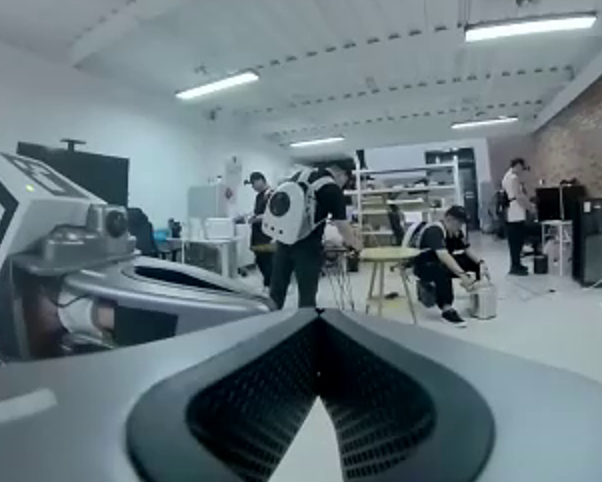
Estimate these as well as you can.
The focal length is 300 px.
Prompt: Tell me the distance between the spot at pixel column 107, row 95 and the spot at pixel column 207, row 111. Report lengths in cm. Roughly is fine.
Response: 180 cm.

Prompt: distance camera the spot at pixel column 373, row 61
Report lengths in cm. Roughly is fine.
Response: 282 cm.

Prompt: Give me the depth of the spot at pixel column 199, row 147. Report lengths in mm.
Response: 4568 mm.

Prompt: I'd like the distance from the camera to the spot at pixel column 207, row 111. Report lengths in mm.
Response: 4653 mm.

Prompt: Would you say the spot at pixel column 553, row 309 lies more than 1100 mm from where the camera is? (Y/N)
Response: Y.

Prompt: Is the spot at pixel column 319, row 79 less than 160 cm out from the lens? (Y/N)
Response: N.

